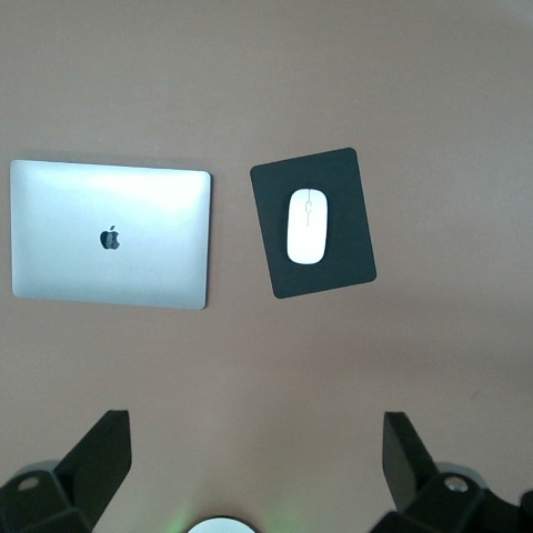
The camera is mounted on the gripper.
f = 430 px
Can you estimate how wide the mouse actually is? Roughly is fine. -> 2 in
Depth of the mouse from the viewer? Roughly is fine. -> 25 in
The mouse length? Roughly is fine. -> 4 in
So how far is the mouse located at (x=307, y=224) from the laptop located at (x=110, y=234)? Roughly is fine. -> 12 in
